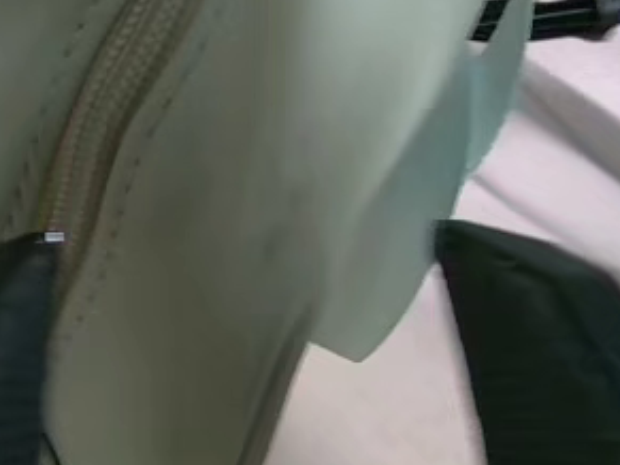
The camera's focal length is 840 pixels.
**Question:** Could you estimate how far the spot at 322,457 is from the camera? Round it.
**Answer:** 23 centimetres

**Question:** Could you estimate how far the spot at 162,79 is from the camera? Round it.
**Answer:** 10 centimetres

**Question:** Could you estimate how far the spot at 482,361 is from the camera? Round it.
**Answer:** 9 centimetres

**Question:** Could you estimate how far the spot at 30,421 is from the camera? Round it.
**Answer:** 8 centimetres

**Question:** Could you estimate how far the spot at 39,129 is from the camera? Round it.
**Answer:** 11 centimetres

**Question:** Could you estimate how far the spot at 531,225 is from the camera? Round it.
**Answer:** 38 centimetres

